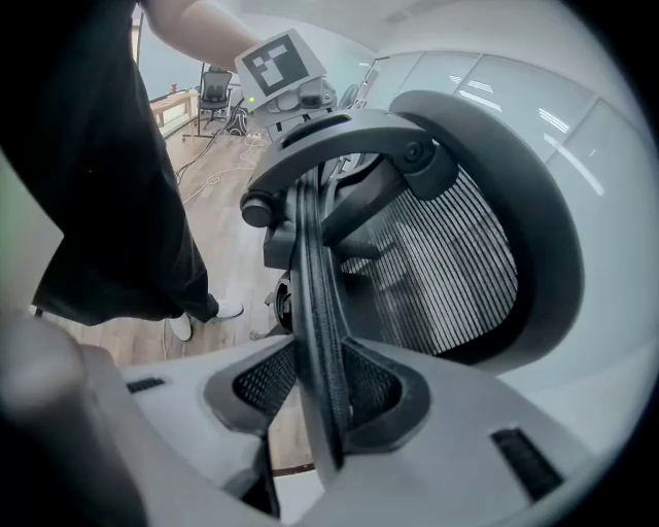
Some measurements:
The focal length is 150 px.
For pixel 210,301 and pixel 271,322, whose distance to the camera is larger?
I think pixel 271,322.
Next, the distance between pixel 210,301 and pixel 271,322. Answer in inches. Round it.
My estimate is 16 inches.
